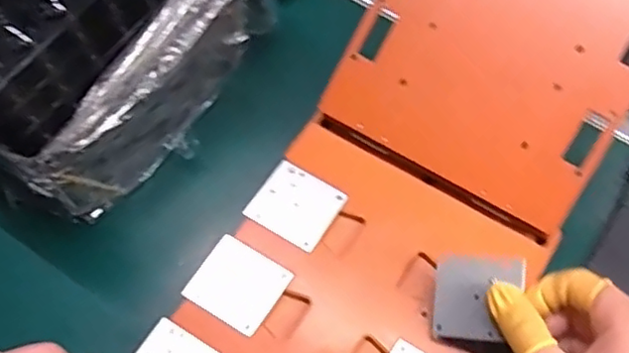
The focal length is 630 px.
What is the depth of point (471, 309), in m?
0.328
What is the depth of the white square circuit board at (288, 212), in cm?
37.6
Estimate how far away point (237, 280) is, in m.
0.357
